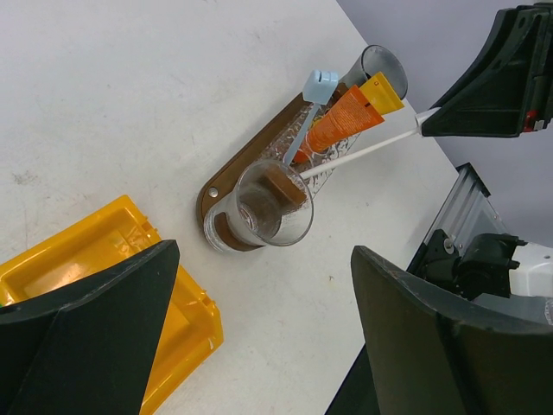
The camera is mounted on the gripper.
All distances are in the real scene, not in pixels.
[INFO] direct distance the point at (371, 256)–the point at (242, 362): 329 mm
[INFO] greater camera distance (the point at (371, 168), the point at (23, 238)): The point at (371, 168)
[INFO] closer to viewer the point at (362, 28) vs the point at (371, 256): The point at (371, 256)
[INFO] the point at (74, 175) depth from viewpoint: 356 mm
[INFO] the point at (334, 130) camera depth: 370 mm
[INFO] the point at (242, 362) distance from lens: 400 mm
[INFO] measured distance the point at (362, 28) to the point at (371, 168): 316 mm
